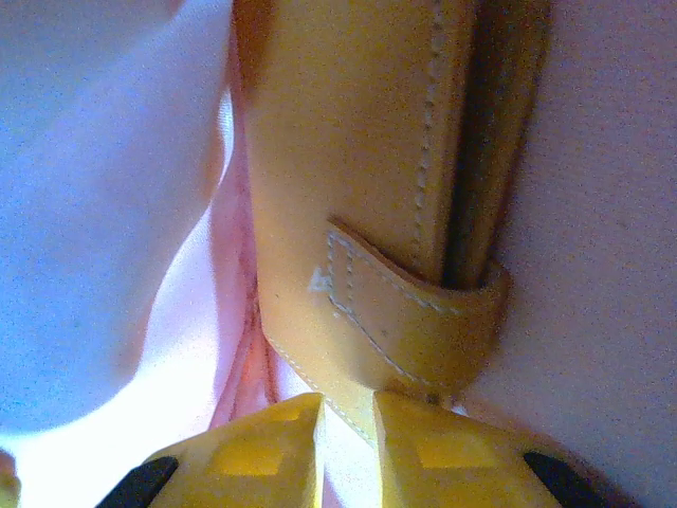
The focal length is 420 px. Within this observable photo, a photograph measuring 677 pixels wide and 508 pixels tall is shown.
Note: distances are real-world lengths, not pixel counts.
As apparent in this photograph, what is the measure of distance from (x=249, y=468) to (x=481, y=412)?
4.6cm

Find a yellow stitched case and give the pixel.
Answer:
(361, 189)

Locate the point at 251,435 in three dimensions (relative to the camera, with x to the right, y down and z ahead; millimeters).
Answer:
(-15, 30, 71)

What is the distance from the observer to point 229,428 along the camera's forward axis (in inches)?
2.88

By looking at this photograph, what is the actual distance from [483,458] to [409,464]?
12 millimetres

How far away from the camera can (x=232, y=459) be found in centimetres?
6.9

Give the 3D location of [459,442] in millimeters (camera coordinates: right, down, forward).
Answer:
(20, 31, 70)

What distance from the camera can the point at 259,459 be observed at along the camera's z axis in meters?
0.070

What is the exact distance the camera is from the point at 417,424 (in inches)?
2.88

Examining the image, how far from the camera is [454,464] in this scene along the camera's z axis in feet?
0.223

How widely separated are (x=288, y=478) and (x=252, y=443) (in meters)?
0.015

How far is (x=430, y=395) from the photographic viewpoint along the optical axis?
0.082 meters

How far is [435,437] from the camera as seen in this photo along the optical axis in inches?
2.77

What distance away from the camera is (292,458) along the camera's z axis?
6.4 centimetres

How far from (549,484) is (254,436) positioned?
0.046 meters
